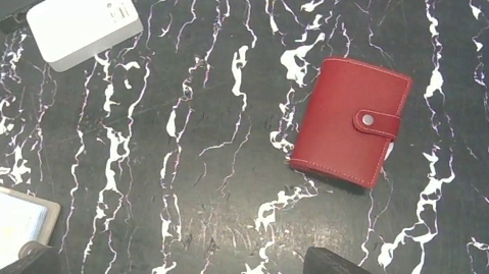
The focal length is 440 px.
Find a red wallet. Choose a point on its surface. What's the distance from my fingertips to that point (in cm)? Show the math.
Where the fingertips would meet: at (180, 256), depth ≈ 14.9 cm
Red wallet: at (350, 122), depth ≈ 37.6 cm
Forward = object depth - fingertip depth = 37.6 - 14.9 = 22.7 cm
Right of the fingertips ≈ 14.2 cm
Down from the fingertips ≈ -8.5 cm
Total distance = √(forward² + right² + down²) = √(22.7² + 14.2² + (-8.5)²) = 28.1 cm
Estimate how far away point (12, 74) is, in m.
0.466
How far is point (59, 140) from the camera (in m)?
0.443
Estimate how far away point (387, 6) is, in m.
0.418
